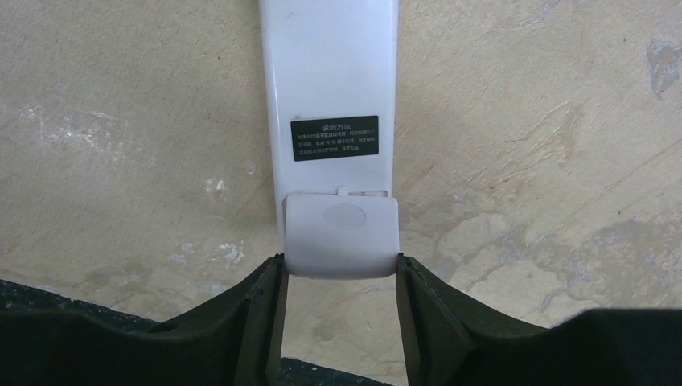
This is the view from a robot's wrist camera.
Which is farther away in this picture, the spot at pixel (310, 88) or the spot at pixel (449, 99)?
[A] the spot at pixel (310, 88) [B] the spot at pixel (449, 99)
B
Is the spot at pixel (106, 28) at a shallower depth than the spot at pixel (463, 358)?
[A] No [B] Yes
A
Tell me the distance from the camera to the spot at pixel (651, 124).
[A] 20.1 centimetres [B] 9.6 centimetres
A
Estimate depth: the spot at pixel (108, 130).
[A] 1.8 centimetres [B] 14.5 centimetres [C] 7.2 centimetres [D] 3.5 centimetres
B
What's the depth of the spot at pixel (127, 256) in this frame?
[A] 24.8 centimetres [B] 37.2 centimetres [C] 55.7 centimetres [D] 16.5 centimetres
D
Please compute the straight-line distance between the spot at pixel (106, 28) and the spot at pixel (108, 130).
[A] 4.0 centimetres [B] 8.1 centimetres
A
